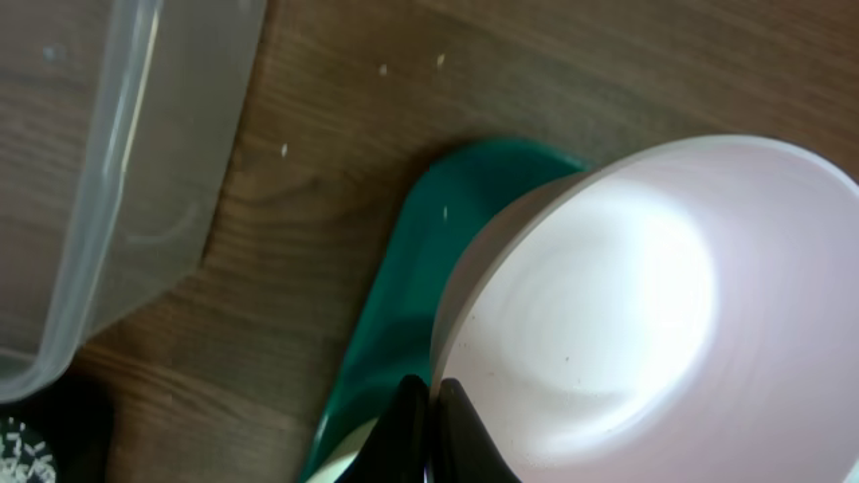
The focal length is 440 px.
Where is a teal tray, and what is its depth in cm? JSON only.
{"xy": [487, 173], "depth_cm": 19.8}
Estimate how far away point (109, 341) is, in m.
0.221
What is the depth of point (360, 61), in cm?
19.9
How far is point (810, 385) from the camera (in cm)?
11.5
